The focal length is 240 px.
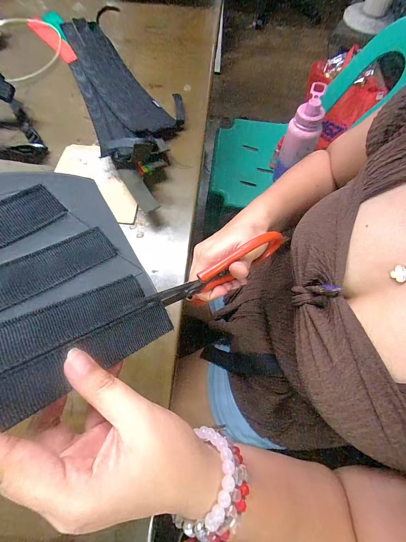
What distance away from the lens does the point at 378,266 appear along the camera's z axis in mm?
193

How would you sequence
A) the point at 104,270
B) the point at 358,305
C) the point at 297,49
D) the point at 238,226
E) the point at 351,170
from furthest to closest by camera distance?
the point at 297,49, the point at 351,170, the point at 238,226, the point at 358,305, the point at 104,270

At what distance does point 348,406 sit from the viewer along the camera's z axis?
19.1cm

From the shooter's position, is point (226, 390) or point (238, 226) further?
point (226, 390)

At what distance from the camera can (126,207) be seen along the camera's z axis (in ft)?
1.37

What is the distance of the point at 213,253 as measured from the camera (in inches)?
9.66

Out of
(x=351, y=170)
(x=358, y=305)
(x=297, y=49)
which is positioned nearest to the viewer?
(x=358, y=305)

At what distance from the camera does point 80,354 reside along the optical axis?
0.477 ft

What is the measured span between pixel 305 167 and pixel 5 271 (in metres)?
0.36

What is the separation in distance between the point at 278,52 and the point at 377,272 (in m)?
1.83

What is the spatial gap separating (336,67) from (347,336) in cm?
156.7

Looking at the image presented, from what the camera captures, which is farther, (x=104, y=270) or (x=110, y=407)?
(x=104, y=270)

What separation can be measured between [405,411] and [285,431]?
0.952ft

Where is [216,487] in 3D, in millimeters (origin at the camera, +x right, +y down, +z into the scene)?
(9, 135, 152)

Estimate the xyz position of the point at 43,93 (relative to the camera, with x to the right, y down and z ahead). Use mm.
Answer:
(-335, -373, 509)

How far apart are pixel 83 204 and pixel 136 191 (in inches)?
8.17

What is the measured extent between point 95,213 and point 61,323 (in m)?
0.09

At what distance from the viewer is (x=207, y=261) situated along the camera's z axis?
244mm

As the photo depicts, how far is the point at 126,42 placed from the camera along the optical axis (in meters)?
0.58

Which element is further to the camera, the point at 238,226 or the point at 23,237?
the point at 238,226

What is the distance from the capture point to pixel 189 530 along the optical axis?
15.0 centimetres

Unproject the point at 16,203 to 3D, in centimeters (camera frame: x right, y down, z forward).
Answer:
(-12.2, -4.4, 15.8)

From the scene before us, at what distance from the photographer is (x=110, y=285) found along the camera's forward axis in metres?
0.18
